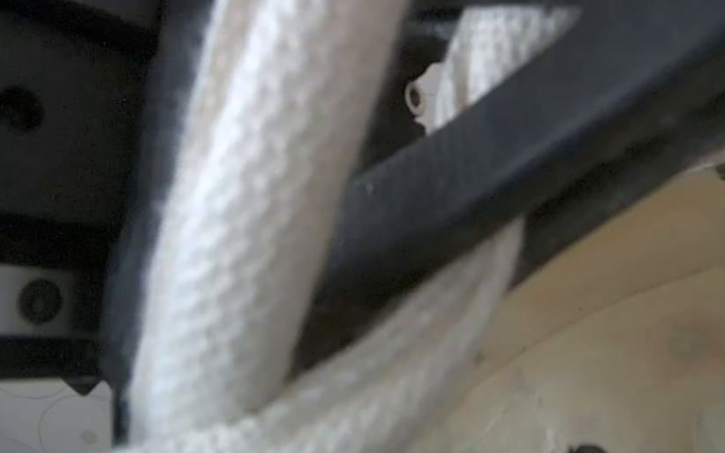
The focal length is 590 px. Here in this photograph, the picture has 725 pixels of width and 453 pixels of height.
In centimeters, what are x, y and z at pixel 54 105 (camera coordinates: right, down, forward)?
(-4.4, -1.7, 8.4)

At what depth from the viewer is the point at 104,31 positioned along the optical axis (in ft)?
0.28

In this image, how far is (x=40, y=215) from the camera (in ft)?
0.27

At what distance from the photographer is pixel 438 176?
0.06 metres

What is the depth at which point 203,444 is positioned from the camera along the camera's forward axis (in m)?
0.06

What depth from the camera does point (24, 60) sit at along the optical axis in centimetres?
8.2

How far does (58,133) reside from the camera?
84 millimetres

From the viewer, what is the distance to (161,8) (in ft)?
0.29

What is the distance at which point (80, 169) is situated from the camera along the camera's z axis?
0.280ft

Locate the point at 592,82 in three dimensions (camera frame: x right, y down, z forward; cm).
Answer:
(2.2, -1.3, 5.5)

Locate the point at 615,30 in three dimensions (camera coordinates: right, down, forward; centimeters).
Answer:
(2.4, -1.8, 5.4)

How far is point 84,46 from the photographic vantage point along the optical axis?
8.7 cm
